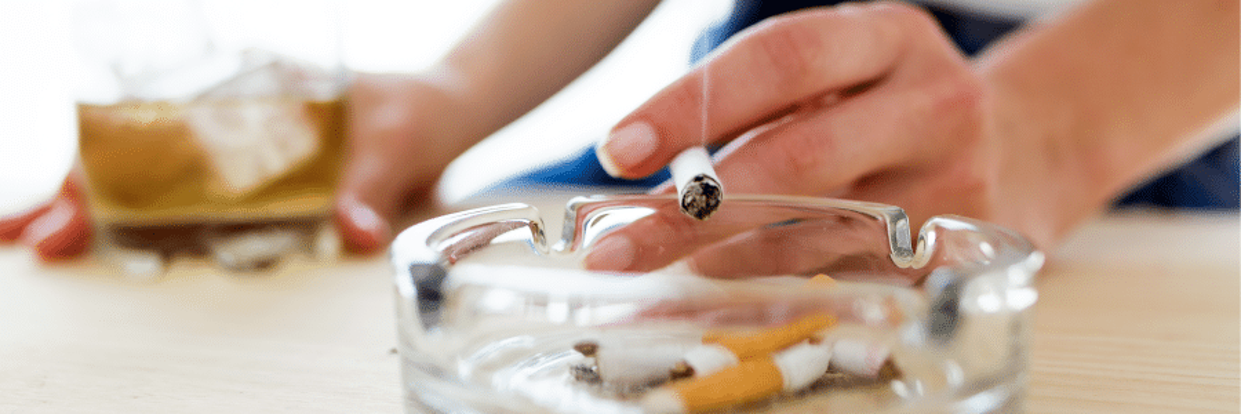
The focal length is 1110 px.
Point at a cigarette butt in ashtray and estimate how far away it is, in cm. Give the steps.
Location: (692, 355)
Edges: (579, 374), (833, 322)
Size in the image = √((833 - 579)² + (374 - 322)²) = 259 px
Physical size ≈ 3.6 cm
Depth = focal length · physical size / size in the image = 1110 · 3.6 / 259 = 15.4 cm
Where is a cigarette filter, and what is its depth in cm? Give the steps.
Location: (749, 344)
Edges: (684, 362), (834, 320)
Size in the image = √((834 - 684)² + (362 - 320)²) = 156 px
Physical size ≈ 2.1 cm
Depth = focal length · physical size / size in the image = 1110 · 2.1 / 156 = 14.9 cm
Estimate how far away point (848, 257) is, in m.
0.191
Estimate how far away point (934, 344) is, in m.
0.148
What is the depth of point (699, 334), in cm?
15.6
